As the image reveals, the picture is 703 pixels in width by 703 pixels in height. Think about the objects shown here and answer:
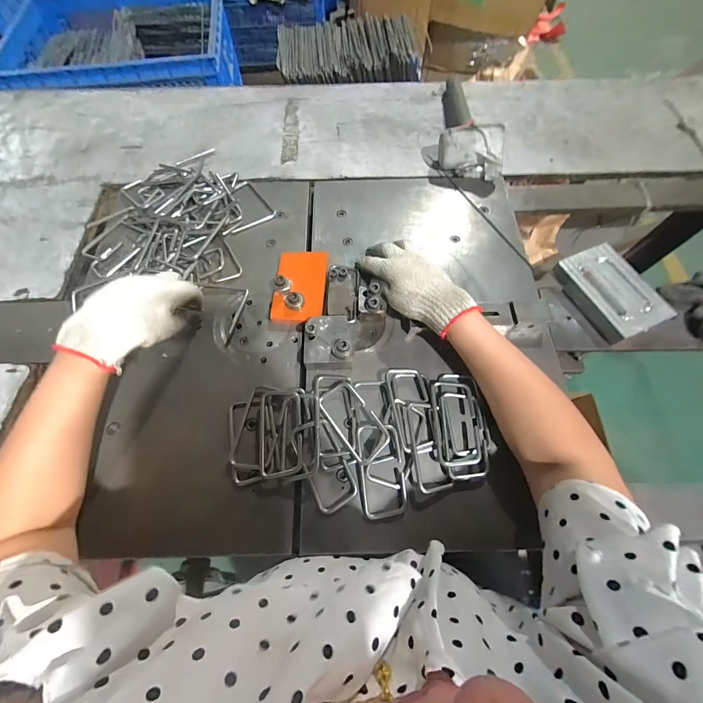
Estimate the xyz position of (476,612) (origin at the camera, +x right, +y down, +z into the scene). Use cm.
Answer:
(10.7, 22.3, 26.5)

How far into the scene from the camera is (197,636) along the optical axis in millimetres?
212

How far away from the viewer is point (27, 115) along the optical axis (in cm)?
66.7

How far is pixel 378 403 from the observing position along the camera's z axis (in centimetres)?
41.4

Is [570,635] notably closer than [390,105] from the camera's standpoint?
Yes

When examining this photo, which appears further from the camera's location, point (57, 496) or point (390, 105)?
point (390, 105)

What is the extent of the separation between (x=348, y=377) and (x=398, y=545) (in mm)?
205

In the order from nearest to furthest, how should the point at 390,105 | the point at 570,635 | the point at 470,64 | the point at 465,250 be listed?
the point at 570,635 → the point at 465,250 → the point at 390,105 → the point at 470,64

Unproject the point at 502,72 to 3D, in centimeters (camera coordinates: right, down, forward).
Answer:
(48.9, -90.0, 100.1)

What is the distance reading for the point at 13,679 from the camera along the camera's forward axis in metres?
0.176

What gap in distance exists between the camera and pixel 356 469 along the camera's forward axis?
0.378 meters

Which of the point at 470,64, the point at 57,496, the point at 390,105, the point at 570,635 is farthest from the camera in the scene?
the point at 470,64

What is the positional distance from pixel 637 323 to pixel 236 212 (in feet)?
2.139

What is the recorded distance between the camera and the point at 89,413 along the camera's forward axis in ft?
1.092

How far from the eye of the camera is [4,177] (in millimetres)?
596

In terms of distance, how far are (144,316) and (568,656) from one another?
0.466m

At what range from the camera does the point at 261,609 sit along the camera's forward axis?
0.239 metres

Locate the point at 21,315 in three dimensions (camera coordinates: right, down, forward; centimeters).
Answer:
(-50.4, -5.4, 47.4)

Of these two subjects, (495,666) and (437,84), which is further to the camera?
(437,84)

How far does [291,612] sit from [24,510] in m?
0.271

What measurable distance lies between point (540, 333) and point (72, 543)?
63.1cm

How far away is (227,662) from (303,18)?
275.4cm

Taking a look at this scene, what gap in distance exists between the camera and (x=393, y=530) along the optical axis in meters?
0.358
